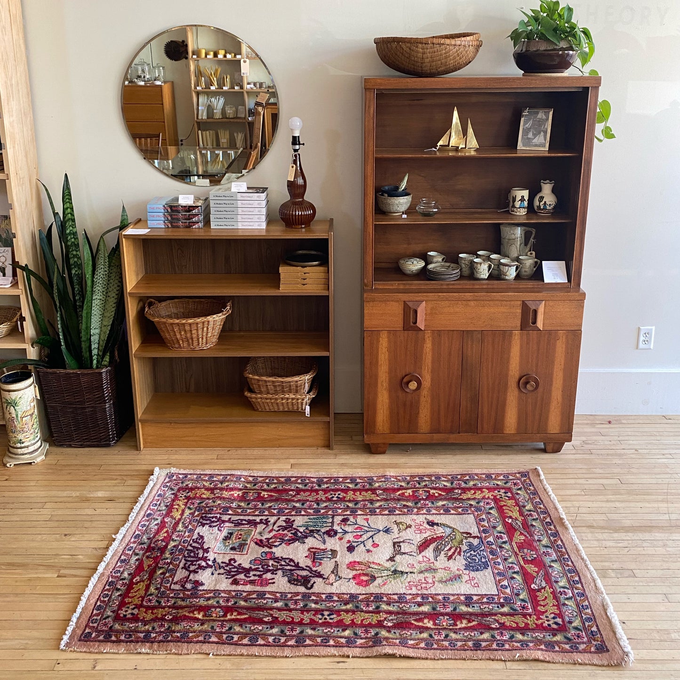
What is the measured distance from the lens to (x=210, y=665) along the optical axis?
2.07 m

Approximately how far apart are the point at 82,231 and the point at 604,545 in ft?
8.50

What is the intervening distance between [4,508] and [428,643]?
1.72 m

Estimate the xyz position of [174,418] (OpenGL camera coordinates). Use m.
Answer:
(-0.73, -0.35, -3.26)

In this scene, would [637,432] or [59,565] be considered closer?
[59,565]

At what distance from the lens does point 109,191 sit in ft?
11.0

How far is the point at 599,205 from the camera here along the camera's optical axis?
3.39 meters

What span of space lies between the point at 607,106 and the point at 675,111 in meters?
0.37

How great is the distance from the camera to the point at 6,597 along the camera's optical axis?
2338 mm

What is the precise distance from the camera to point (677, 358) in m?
3.61

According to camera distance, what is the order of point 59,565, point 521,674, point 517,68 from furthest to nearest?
point 517,68 → point 59,565 → point 521,674

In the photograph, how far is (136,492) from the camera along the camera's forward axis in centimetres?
295

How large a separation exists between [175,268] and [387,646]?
1995 millimetres

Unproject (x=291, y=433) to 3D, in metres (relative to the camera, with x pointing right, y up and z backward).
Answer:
(-0.22, -0.42, -3.31)

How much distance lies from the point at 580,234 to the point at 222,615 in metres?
2.01

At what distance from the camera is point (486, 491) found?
114 inches

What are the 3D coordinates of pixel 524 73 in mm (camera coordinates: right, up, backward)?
(754, 1088, -3004)

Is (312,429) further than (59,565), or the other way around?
(312,429)

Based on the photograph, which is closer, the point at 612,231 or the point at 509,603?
the point at 509,603

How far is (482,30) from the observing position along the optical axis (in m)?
3.14

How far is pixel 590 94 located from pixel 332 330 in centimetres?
140

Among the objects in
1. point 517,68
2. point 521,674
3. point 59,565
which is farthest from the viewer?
point 517,68

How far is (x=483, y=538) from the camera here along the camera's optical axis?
2.60 meters
